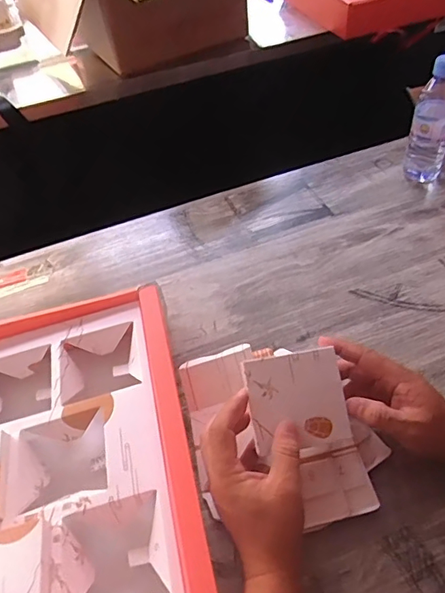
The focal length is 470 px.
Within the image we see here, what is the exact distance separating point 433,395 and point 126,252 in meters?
0.483

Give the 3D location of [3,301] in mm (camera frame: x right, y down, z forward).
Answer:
(-312, 7, 684)

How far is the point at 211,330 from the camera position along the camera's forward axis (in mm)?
603

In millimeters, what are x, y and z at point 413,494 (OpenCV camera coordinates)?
(181, 187, 440)

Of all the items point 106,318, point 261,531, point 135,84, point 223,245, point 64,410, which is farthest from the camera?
point 135,84

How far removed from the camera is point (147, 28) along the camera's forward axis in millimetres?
918

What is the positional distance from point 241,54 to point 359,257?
61.2cm

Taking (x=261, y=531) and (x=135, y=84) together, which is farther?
(x=135, y=84)

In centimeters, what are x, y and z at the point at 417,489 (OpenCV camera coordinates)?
(18.6, 18.4, 44.2)

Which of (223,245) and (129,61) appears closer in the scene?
(223,245)

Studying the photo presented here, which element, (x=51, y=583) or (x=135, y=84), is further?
(x=135, y=84)

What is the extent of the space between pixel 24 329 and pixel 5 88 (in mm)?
797

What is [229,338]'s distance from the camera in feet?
1.940

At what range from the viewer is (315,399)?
418 mm

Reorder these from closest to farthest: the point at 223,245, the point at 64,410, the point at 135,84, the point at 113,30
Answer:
1. the point at 64,410
2. the point at 223,245
3. the point at 113,30
4. the point at 135,84

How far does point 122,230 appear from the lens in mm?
766

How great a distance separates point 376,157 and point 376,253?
0.817 ft

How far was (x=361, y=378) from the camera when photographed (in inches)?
18.55

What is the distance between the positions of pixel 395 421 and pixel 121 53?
35.64 inches

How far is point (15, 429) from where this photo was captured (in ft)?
1.609

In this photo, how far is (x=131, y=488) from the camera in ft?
1.411

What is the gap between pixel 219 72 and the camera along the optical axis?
1045mm

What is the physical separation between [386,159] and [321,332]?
396 mm
